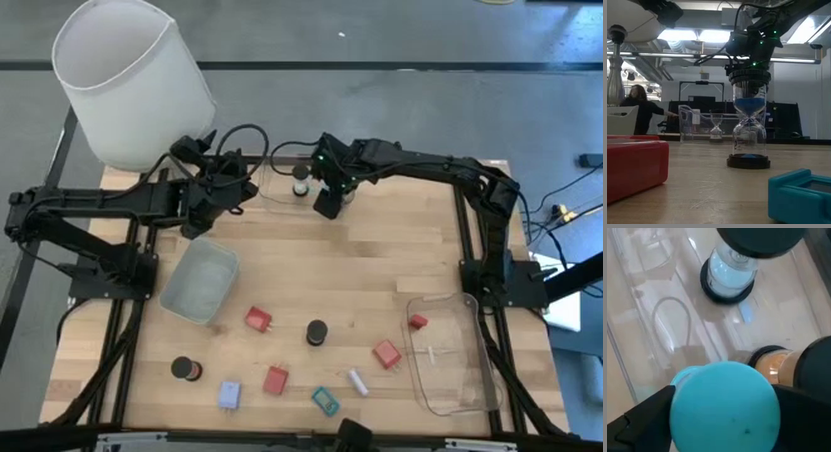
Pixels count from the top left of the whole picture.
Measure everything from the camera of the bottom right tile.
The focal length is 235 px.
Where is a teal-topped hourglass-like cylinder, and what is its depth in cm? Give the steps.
Location: (725, 416)
Edge pixels: (669, 418), (780, 418)
Span in pixels = 780 - 669 = 111 px
Real span ≈ 4.3 cm
Depth = focal length × real span / span in pixels = 235 × 4.3 / 111 = 9.1 cm
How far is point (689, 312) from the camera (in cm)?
20.5
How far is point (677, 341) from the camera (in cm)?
20.4
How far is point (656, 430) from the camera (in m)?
0.077
